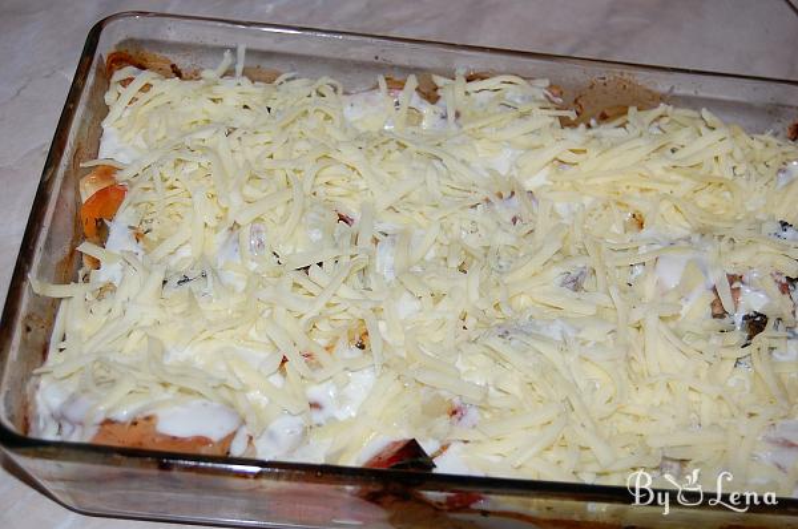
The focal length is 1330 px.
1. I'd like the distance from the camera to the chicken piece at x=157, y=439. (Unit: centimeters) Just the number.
47.1
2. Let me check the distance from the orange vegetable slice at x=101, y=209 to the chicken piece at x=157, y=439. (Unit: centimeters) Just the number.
11.3
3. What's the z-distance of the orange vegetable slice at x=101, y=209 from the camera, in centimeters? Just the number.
53.9
